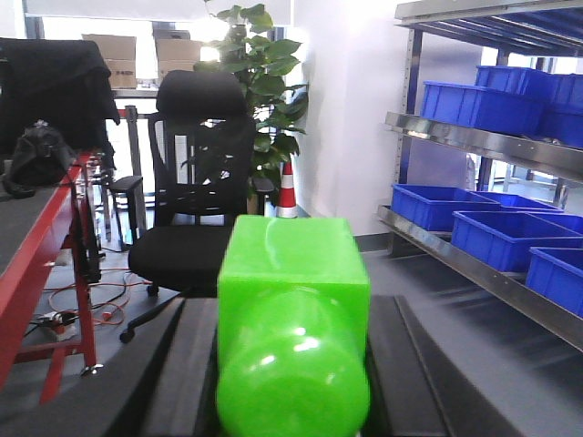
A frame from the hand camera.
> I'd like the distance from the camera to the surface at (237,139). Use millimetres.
Approximately 2112 mm
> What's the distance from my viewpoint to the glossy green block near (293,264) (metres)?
Approximately 0.094 m
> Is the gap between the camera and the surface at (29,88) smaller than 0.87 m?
Nope
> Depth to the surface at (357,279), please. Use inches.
Approximately 3.5 in
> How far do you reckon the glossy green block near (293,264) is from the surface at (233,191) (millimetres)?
Approximately 2065 mm
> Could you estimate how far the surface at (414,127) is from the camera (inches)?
Approximately 92.4 in
